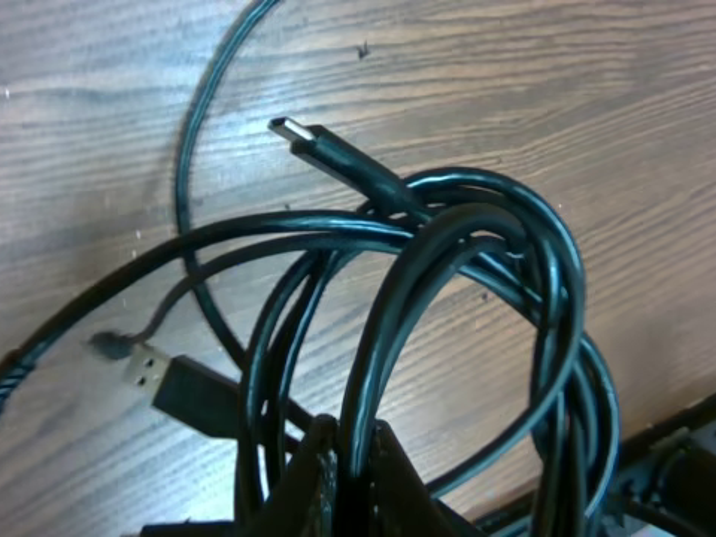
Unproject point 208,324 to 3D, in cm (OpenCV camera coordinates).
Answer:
(-8.5, 3.2, 27.6)

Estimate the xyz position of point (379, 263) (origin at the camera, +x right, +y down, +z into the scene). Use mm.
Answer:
(14, -3, 315)

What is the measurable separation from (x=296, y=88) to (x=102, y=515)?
10.71 inches

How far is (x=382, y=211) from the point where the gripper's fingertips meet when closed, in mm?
48

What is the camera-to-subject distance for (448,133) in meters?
0.32

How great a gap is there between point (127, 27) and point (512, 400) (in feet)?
1.15

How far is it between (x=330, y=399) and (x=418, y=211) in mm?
236

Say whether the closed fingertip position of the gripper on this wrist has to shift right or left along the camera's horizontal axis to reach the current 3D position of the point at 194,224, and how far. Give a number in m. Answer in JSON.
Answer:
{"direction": "left", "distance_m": 0.090}

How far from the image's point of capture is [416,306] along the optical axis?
95mm

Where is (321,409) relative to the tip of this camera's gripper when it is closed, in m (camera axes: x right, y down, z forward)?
(-0.023, 0.059, 0.223)

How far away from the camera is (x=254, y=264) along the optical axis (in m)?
0.29

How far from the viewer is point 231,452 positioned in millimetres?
302

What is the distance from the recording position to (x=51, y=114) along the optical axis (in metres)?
0.24

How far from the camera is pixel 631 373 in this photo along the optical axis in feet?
1.37

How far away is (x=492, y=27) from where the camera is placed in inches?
12.33

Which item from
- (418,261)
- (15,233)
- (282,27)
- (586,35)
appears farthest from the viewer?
(586,35)

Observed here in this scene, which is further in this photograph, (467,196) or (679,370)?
(679,370)

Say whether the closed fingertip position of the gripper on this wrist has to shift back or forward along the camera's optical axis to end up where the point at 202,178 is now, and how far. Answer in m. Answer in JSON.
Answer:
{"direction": "forward", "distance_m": 0.172}

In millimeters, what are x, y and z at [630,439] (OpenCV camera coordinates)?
(244, 153, 431)

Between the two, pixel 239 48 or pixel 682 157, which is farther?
pixel 682 157

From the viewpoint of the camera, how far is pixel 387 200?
10.5cm

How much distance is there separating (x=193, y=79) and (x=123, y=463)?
0.22 meters

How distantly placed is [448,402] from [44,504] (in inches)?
10.18

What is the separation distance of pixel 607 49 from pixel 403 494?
1.257 ft

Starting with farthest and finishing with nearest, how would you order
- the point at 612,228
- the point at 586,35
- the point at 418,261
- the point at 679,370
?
the point at 679,370 > the point at 612,228 > the point at 586,35 > the point at 418,261

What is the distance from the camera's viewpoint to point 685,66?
1.233 ft
